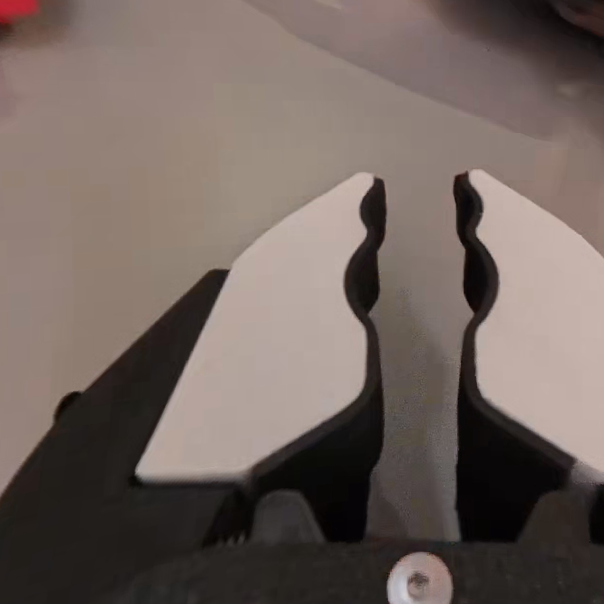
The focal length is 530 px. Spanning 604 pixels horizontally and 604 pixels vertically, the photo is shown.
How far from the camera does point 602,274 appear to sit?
0.272 ft

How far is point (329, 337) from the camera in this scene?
83 millimetres

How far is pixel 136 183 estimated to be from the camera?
19.5 centimetres

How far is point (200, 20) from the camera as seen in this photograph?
220mm

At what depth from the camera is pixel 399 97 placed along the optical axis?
0.755ft

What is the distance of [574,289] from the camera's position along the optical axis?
81 millimetres

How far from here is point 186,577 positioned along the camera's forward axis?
5.8 centimetres

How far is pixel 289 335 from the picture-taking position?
85 millimetres

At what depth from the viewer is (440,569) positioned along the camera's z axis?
5.4 centimetres
